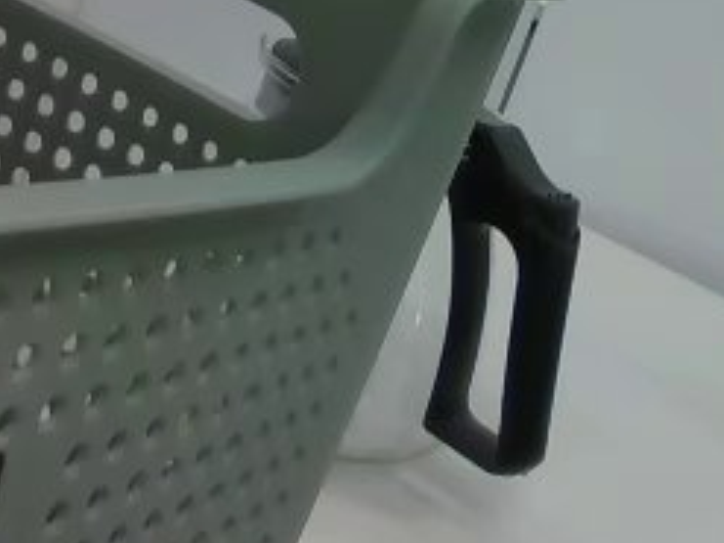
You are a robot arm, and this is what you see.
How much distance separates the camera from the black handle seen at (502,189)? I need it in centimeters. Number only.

55.0

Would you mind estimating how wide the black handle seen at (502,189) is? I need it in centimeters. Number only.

3.8

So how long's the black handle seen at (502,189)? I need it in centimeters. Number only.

10.7

